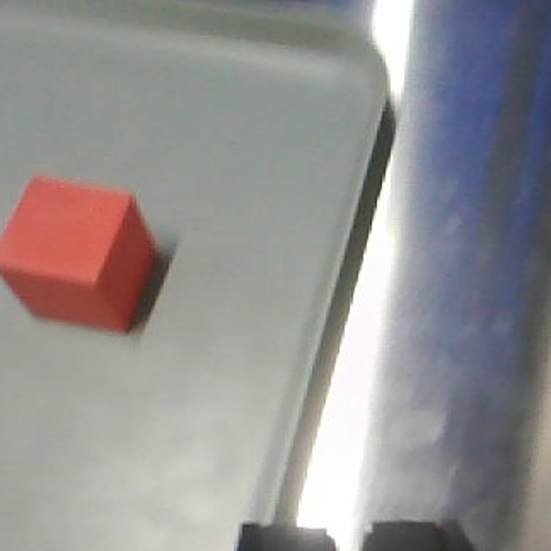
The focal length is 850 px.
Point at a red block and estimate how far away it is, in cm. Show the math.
Location: (74, 253)
Edge pixels: (2, 238), (150, 267)
Size in the image = sqrt((150 - 2)^2 + (267 - 238)^2) = 151 px
True size: about 4.8 cm
Depth = focal length * true size / size in the image = 850 * 4.8 / 151 = 27.0 cm
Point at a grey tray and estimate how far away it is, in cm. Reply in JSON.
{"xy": [14, 469], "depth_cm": 27.8}
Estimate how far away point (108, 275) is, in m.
0.271
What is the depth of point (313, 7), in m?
0.384
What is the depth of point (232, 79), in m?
0.354
